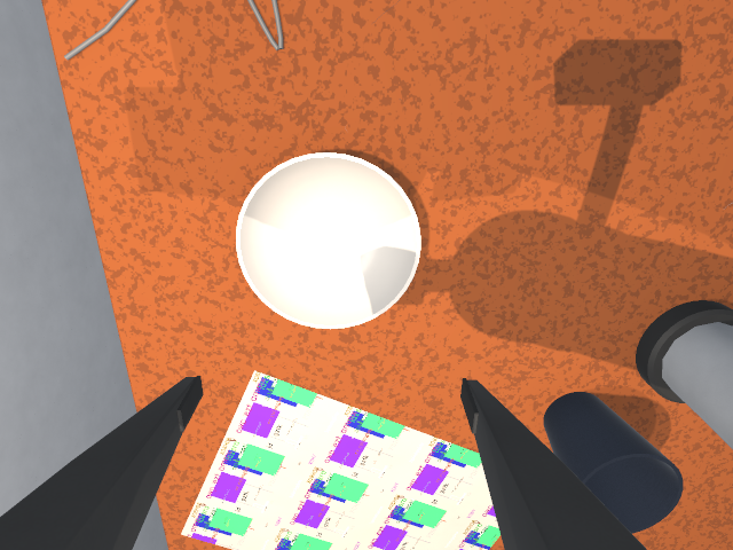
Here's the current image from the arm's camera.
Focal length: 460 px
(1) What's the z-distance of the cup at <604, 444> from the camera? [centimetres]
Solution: 33.6 centimeters
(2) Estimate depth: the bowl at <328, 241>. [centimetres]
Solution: 34.3 centimeters
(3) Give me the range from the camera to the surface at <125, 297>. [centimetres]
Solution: 35.9 centimeters
